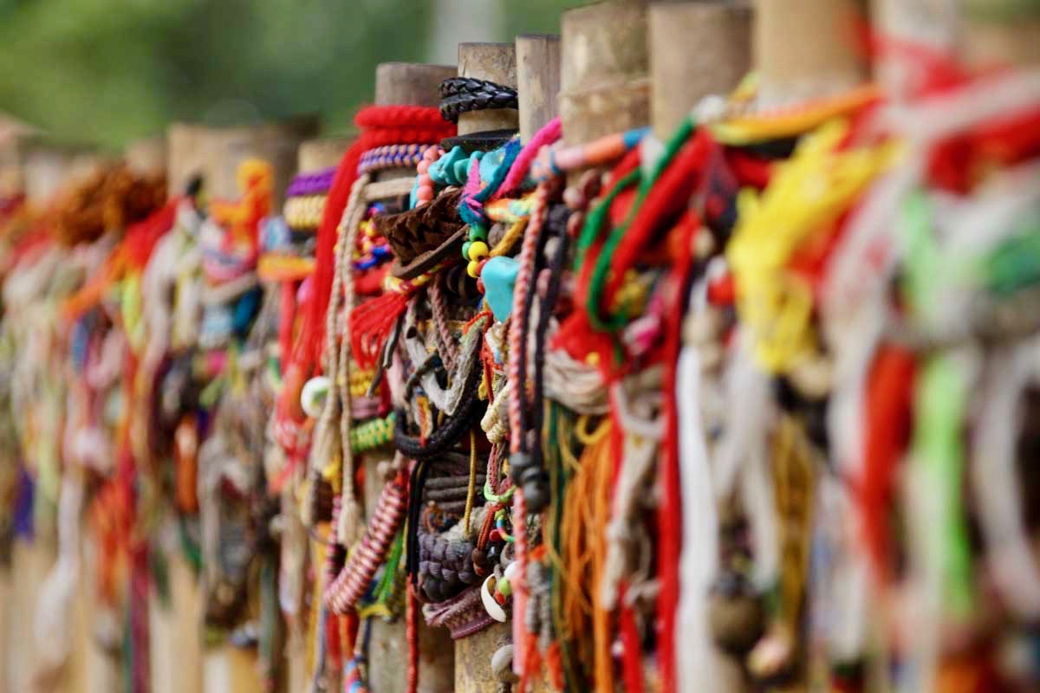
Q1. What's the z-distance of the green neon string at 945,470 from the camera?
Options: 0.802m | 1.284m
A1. 1.284m

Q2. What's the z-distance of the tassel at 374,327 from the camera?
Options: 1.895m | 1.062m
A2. 1.895m

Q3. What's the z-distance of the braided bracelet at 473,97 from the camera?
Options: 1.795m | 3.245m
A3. 1.795m

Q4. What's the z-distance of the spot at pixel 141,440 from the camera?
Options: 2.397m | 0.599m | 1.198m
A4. 2.397m

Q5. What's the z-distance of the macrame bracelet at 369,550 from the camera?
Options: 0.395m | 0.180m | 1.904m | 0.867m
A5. 1.904m

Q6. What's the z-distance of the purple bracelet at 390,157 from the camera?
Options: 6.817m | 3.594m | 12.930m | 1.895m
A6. 1.895m

